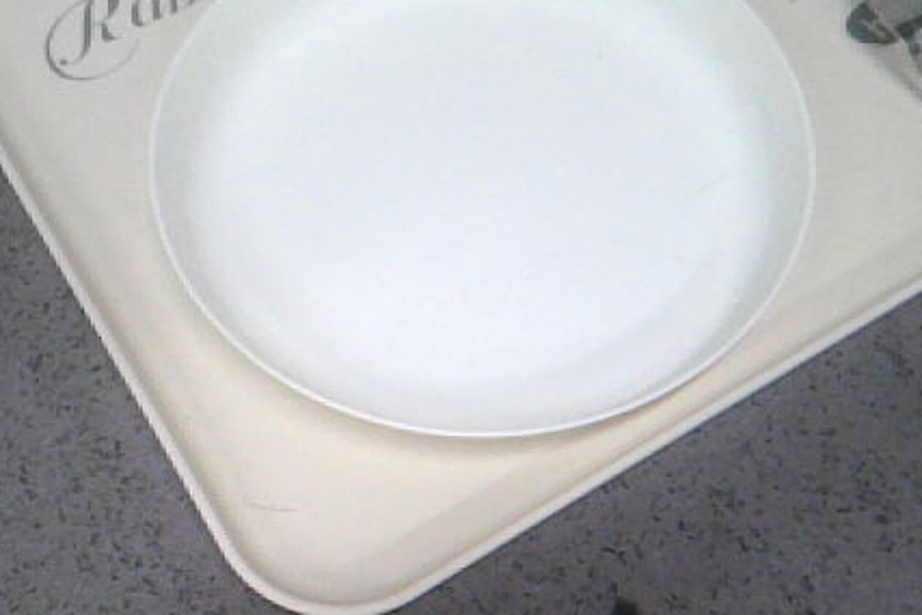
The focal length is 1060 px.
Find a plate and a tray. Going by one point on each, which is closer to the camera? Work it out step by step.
Plate: at (493, 212), depth: about 31.0 cm
Tray: at (340, 514), depth: about 27.6 cm
Compare the depths: 27.6 < 31.0
Closer to the camera: tray
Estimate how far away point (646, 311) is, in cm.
29.7
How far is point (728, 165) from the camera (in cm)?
31.3
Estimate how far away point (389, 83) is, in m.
0.33
